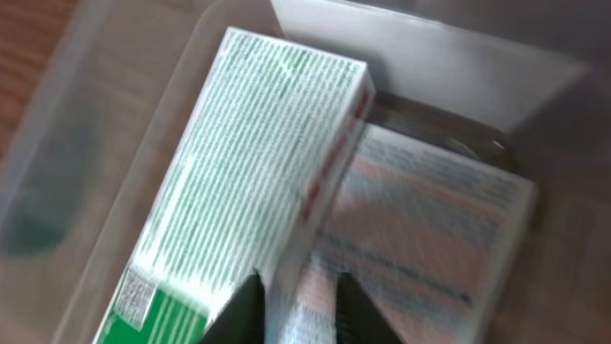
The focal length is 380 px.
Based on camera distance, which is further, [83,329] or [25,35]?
[25,35]

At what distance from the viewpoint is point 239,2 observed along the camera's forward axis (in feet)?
0.643

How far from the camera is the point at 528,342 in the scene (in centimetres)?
14.4

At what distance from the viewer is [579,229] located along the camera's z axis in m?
0.148

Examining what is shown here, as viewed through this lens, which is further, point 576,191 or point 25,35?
point 25,35

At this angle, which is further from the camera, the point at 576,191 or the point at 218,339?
the point at 576,191

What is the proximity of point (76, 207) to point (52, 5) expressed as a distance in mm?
127

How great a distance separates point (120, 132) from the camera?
19.6 centimetres

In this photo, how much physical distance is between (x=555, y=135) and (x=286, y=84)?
0.117m

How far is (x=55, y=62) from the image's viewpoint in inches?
8.36

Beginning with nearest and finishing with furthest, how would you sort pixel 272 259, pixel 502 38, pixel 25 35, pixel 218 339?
1. pixel 218 339
2. pixel 272 259
3. pixel 502 38
4. pixel 25 35

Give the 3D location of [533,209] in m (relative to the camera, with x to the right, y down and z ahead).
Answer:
(0.092, 0.015, 0.152)

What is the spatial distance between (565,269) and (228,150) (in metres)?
0.136

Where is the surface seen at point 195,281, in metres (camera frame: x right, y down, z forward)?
(-0.033, 0.032, 0.111)

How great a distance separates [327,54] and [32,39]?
205 mm

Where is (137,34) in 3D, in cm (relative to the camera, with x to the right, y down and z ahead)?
(-9.3, -7.7, 20.5)

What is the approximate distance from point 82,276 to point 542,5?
25.3 centimetres

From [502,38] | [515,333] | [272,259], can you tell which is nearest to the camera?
[272,259]

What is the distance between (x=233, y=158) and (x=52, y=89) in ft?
0.529

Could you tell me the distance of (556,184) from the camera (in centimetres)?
15.2

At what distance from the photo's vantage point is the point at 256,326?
75mm

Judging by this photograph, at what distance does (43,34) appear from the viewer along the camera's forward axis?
21.8 centimetres

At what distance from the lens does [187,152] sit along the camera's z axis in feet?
0.385
